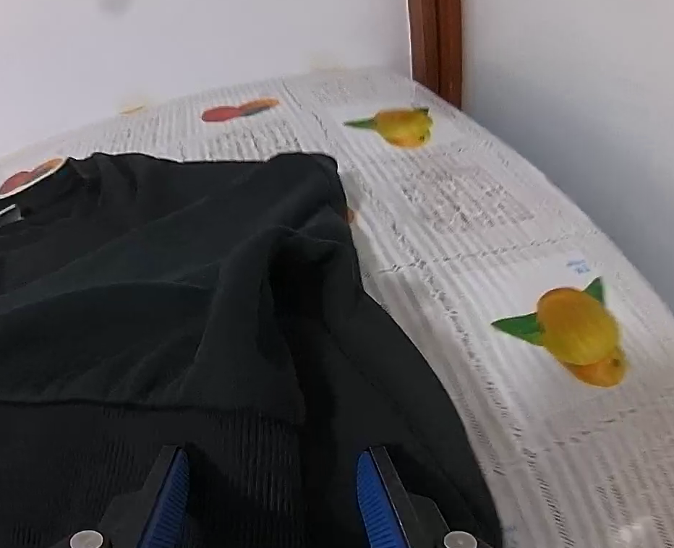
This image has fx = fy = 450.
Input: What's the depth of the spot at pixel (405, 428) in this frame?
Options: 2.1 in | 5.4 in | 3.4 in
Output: 5.4 in
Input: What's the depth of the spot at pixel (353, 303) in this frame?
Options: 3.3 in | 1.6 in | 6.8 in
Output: 6.8 in
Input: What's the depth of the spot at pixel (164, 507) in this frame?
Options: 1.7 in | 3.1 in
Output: 3.1 in
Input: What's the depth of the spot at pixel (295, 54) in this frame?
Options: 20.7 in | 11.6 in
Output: 20.7 in
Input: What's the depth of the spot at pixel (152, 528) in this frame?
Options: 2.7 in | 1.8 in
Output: 2.7 in
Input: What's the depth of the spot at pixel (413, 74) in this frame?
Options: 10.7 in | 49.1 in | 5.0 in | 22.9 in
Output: 22.9 in
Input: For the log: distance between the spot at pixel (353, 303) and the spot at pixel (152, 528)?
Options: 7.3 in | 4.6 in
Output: 4.6 in
